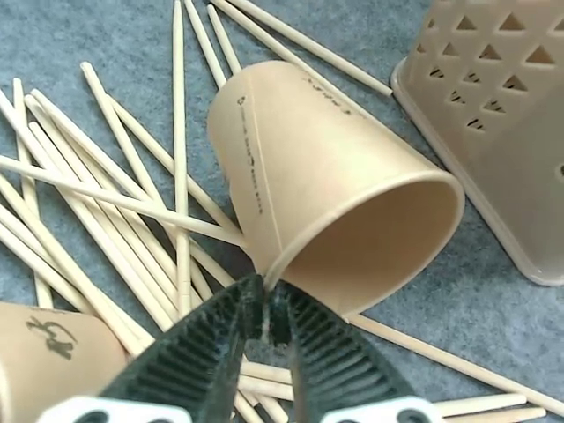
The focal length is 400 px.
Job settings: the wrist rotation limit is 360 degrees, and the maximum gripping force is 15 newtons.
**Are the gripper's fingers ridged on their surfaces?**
Yes, the gripper's fingers have visible ridges.

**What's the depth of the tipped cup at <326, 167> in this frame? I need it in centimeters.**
Approx. 10.8 cm.

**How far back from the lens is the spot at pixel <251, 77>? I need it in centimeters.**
Approx. 14.7 cm.

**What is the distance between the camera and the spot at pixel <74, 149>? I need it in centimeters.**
Approx. 20.2 cm.

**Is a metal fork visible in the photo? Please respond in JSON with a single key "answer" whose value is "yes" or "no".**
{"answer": "no"}

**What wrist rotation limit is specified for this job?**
360 degrees

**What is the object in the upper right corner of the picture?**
It is a beige, plastic-looking container with triangular holes in its side.

